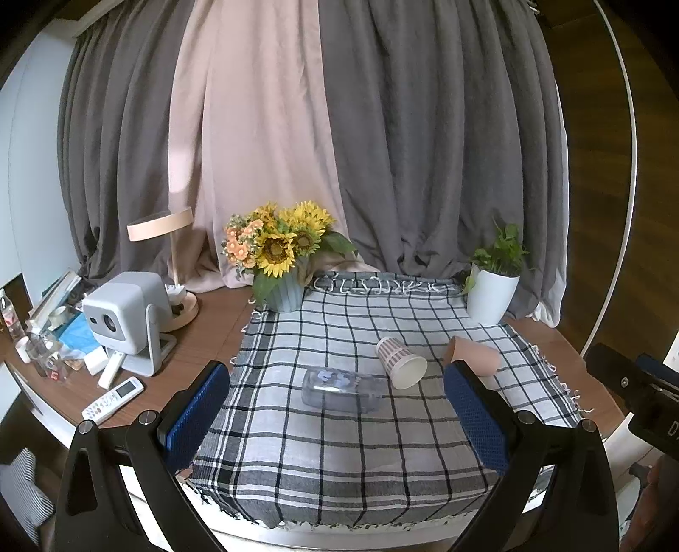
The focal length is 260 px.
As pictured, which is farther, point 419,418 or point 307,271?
point 307,271

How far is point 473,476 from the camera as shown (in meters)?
0.27

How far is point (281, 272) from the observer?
53.1 cm

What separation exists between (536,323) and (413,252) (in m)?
0.46

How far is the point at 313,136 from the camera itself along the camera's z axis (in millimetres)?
590

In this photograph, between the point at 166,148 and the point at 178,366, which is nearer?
the point at 178,366

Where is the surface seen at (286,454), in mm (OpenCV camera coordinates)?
(-72, 245, 325)

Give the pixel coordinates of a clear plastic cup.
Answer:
(342, 390)

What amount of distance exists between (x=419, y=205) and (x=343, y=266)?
0.29 m

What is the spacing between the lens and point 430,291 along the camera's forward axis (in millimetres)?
770

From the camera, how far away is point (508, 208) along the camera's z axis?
582mm

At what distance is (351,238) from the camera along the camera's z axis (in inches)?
31.49

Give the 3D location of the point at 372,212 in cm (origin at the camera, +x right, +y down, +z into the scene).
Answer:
(10.3, -20.8, 69.3)

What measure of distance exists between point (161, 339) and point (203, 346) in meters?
0.12

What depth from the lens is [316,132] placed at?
1.979 feet

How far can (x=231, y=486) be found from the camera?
0.858ft

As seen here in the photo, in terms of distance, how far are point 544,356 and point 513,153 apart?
0.53 meters

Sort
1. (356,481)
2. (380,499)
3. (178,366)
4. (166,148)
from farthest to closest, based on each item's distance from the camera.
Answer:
(166,148)
(178,366)
(356,481)
(380,499)
